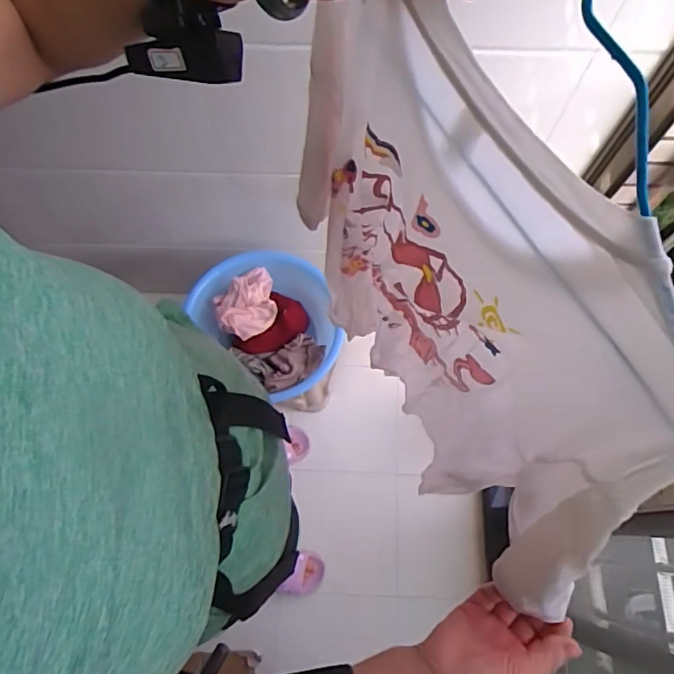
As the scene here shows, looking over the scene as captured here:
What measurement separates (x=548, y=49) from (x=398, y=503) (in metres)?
1.047

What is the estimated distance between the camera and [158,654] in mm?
277

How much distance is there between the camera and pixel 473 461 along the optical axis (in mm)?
563

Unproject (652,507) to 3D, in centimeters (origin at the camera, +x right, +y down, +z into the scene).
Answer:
(43.0, 23.2, 70.5)

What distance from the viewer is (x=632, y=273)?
9.20 inches

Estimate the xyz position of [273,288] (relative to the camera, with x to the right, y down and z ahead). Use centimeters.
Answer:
(-15.2, -11.7, 124.9)

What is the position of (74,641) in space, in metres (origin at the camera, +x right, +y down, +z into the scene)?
(-0.116, 0.135, 0.229)

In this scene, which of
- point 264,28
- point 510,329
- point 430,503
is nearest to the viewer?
point 510,329

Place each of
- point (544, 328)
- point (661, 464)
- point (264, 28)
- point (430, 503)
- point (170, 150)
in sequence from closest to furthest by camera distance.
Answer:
1. point (661, 464)
2. point (544, 328)
3. point (264, 28)
4. point (170, 150)
5. point (430, 503)

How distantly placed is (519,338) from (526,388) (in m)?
0.071

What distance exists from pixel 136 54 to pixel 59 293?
17.0 centimetres

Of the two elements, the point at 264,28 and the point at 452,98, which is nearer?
the point at 452,98

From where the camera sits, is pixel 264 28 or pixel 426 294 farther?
pixel 264 28

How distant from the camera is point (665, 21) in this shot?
714 millimetres

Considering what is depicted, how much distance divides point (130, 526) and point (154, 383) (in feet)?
0.268

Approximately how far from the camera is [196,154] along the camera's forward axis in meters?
0.976

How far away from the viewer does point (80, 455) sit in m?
0.248

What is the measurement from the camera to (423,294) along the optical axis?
1.534ft

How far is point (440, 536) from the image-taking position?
1293mm

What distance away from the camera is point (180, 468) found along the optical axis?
31.1 centimetres

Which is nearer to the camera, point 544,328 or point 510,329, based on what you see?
point 544,328

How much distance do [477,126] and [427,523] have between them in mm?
1200

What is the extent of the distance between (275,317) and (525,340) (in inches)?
35.57
